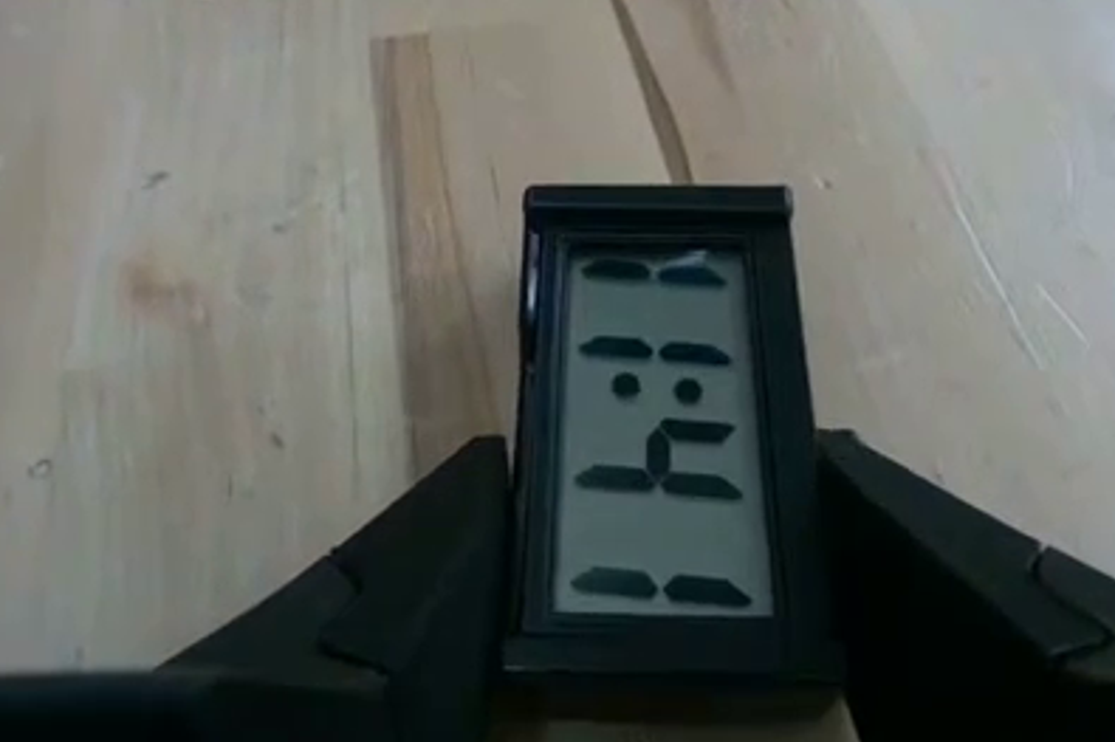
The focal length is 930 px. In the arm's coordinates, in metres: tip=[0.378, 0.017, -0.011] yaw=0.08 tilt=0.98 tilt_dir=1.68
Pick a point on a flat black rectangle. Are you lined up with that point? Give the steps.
Flat black rectangle: at (664, 435)
Spot straight below the gripper: (677, 489)
Error right in the image ≈ -0.002 m
Error up in the image ≈ 0.002 m
Image right, in the arm's axes = (cos(yaw), sin(yaw)) = (cos(0.08), sin(0.08)) = (0.997, 0.080)
Image up, in the arm's axes = (-sin(yaw), cos(yaw)) = (-0.080, 0.997)
Move = error right * image right + error up * image up = -0.002 * (0.997, 0.080) + 0.002 * (-0.080, 0.997) = (-0.002, 0.002) m
Target = tip + move = (0.378, 0.017) + (-0.002, 0.002) = (0.376, 0.019) m
Length of the move = sqrt((-0.002)^2 + 0.002^2) = 0.003 m
Lined up (within 0.02 m)? 0.003 < 0.02, so yes
